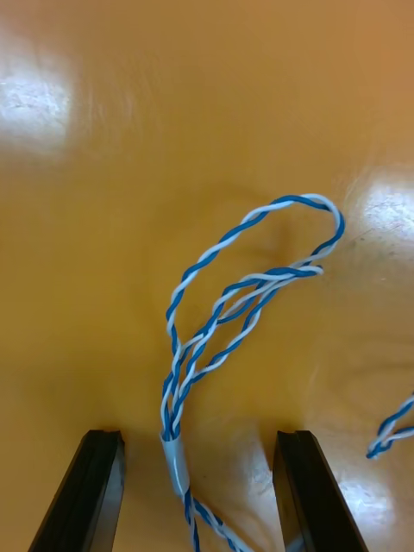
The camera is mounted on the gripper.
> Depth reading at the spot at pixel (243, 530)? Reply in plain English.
Around 4.4 inches.
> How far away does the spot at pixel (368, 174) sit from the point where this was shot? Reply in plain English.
Looks like 3.4 inches.
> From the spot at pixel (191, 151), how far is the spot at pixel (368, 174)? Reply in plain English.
Roughly 1.8 inches.
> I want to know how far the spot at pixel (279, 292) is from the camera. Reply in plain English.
The depth is 3.6 inches.
